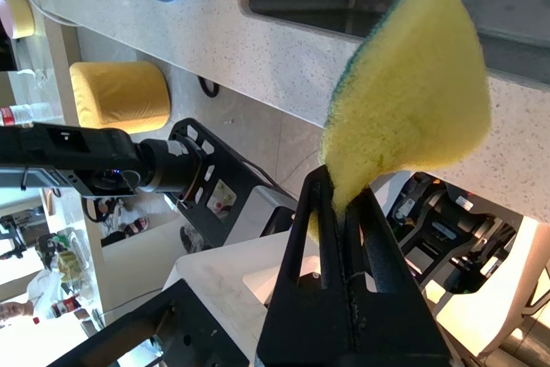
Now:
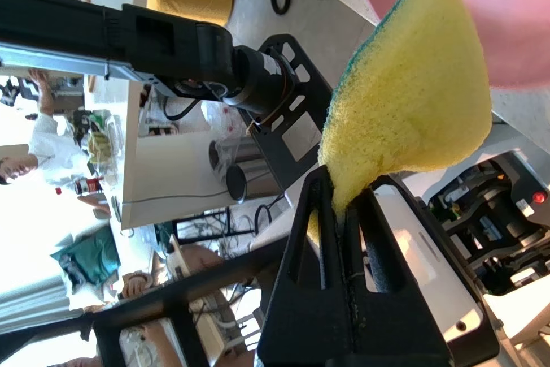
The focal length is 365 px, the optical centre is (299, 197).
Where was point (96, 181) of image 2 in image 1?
[73, 299]
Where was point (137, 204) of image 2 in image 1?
[117, 309]
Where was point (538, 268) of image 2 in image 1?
[500, 254]
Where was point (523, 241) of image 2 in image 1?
[476, 233]
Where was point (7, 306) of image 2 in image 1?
out of view
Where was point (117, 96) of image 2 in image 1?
[74, 212]
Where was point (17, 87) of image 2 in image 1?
out of view
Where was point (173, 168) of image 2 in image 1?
[148, 264]
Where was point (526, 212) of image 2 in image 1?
[467, 207]
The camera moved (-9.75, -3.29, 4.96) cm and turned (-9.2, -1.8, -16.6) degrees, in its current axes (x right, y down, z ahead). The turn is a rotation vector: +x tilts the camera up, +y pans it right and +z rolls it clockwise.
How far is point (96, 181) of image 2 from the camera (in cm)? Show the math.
In image 1: (73, 299)
Lens distortion: small
Without the rotation = (73, 299) rotated by (9.2, 1.8, 16.6) degrees = (81, 174)
Disparity in x = 81 - 96 = -15 px
Pixels from centre = 81 - 299 = -218 px
Depth = (focal length * move right - pixels from centre * move ahead) / disparity = (365 * (-9.75) - (-218) * 4.96) / (-15) = (-3558.75 - (-1081.28)) / (-15) = -2477.47 / (-15) = 165.2 cm
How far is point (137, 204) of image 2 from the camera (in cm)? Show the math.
In image 1: (117, 309)
Lens distortion: small
Without the rotation = (117, 309) rotated by (9.2, 1.8, 16.6) degrees = (120, 195)
Disparity in x = 120 - 137 = -17 px
Pixels from centre = 120 - 299 = -179 px
Depth = (focal length * move right - pixels from centre * move ahead) / disparity = (365 * (-9.75) - (-179) * 4.96) / (-17) = (-3558.75 - (-887.84)) / (-17) = -2670.91 / (-17) = 157.1 cm
